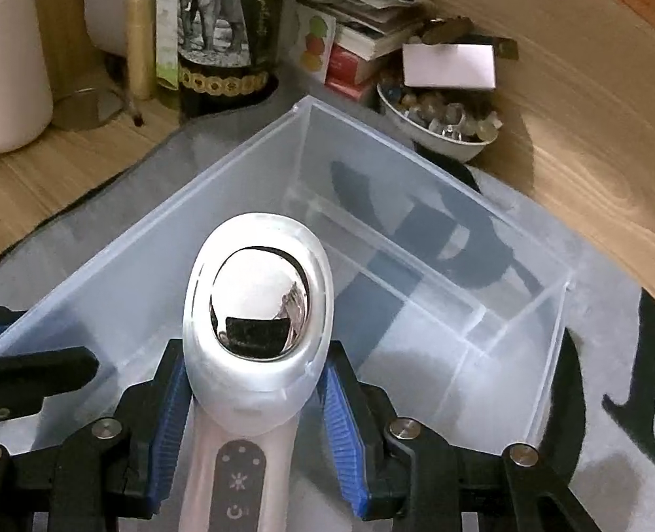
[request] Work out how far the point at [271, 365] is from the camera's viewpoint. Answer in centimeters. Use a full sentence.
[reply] In camera coordinates, the point at [271, 365] has a depth of 10.0 centimeters.
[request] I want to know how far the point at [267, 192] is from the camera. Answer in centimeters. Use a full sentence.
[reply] The estimated depth of the point at [267, 192] from the camera is 20.7 centimeters.
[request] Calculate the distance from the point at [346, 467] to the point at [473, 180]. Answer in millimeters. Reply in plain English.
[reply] Straight-line distance, the point at [346, 467] to the point at [473, 180]: 263 millimeters.
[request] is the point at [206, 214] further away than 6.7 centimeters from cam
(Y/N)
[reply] Y
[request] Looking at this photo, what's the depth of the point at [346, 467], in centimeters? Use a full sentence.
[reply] From the viewpoint of this photo, the point at [346, 467] is 8.3 centimeters away.
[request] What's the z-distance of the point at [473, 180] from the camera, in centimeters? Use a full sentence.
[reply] The point at [473, 180] has a depth from the camera of 29.6 centimeters.
